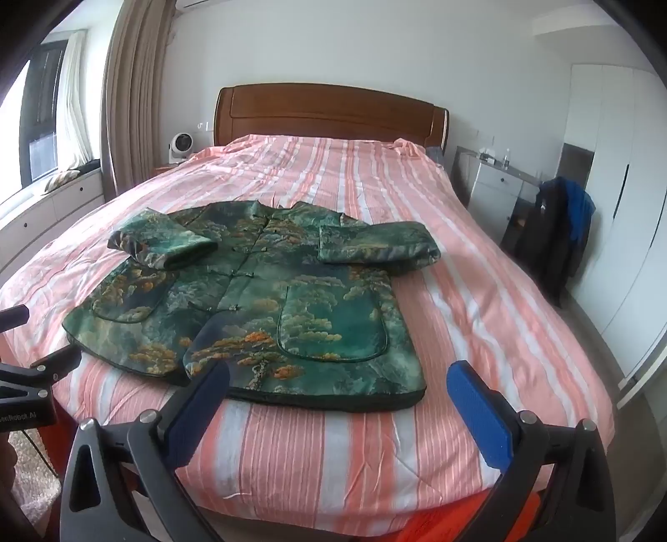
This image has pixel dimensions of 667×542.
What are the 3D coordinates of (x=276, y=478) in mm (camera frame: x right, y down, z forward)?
(-59, 187, 194)

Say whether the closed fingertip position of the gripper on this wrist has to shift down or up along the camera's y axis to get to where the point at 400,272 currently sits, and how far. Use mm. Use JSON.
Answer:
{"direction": "up", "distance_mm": 63}

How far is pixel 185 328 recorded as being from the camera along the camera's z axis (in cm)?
29.3

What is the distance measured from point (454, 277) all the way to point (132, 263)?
67.4 cm

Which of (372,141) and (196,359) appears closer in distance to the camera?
(196,359)

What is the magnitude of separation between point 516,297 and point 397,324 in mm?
364

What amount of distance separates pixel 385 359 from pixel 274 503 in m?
0.203

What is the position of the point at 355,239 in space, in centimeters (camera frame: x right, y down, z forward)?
(3.5, -8.8, 48.3)

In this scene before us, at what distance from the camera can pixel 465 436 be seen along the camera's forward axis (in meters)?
0.236

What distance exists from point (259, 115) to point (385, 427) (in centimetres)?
212.9

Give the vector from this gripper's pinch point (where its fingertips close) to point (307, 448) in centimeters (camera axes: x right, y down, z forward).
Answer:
(-3.1, 12.9, 9.6)

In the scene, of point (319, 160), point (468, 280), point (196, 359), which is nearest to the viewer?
point (196, 359)

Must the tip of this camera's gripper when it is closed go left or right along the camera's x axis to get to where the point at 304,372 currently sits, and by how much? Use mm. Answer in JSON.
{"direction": "left", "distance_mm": 36}

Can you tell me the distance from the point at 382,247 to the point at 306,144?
4.640 ft

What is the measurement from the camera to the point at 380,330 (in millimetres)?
325

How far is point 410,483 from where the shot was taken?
200mm

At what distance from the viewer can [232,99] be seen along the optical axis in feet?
5.080

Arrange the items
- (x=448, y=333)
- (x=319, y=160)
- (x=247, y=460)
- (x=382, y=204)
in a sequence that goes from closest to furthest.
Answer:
(x=247, y=460)
(x=448, y=333)
(x=382, y=204)
(x=319, y=160)

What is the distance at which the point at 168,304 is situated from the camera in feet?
1.056

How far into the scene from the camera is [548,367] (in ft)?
1.043

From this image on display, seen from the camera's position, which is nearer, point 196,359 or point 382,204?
point 196,359

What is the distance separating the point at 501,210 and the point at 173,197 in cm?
204.6

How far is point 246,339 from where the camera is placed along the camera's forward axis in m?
0.297

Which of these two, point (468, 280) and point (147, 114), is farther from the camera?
point (147, 114)

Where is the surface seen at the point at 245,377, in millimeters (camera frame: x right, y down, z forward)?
(-96, 96, 248)

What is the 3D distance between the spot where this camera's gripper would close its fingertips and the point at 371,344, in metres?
0.186

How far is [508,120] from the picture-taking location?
158.3 centimetres
